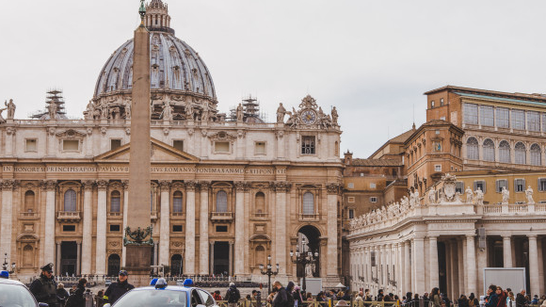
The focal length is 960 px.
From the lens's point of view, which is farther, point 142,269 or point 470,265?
point 470,265

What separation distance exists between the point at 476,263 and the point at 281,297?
101 ft

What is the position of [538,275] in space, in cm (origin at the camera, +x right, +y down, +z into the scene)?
(1527, 700, 5528)

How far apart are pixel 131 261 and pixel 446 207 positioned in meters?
26.7

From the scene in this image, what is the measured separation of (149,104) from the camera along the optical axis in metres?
34.0

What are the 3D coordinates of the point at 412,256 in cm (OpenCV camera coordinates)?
(846, 624, 5813)

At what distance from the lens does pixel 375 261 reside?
7831cm

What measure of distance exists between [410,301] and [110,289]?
11.6 metres

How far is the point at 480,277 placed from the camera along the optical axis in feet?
178

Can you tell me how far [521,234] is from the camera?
2174 inches

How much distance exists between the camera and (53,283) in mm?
22318

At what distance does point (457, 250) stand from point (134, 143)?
104 ft

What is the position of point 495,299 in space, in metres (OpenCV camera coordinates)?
(6.28, 4.13, 27.15)

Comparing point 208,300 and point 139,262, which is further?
point 139,262

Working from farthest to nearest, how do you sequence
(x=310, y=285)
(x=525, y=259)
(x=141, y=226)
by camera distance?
(x=525, y=259) > (x=310, y=285) > (x=141, y=226)

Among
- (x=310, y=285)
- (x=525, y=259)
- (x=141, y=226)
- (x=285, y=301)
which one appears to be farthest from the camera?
(x=525, y=259)

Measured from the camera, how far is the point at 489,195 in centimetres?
7005

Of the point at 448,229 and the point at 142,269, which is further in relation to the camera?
the point at 448,229

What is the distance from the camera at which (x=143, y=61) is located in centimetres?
3469

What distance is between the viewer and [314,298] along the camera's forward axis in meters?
40.6

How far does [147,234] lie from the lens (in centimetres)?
3306

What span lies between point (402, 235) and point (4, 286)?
152ft

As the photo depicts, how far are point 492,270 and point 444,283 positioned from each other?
80.2 feet
